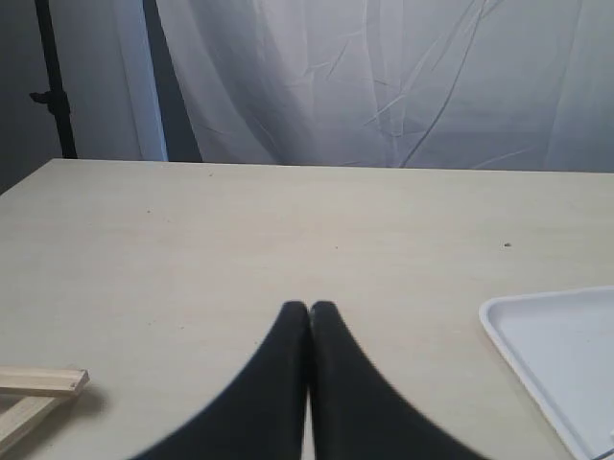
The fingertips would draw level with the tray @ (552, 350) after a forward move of 21.0 centimeters.
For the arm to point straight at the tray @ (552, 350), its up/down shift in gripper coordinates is 16.3 centimeters down.
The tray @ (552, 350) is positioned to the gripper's right.
